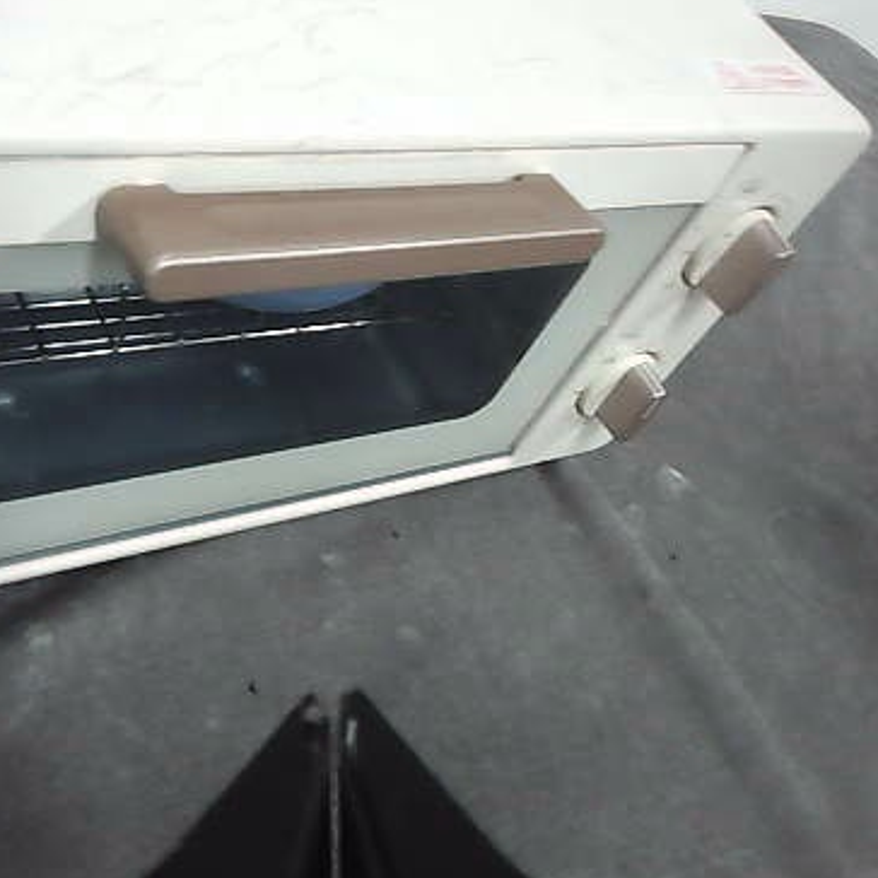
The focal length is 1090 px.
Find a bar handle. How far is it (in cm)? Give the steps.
Pixel: (266, 240)
Edge pixels: (348, 189), (351, 281)
Apparent span = √((351 − 348)² + (281 − 189)²) = 92 px
Physical span ≈ 2.2 cm
Distance from the camera = focal length × physical span ÷ apparent span = 1090 × 2.2 ÷ 92 = 26.1 cm
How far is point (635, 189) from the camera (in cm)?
33.5
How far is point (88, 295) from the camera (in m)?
0.276
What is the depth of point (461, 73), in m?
0.290
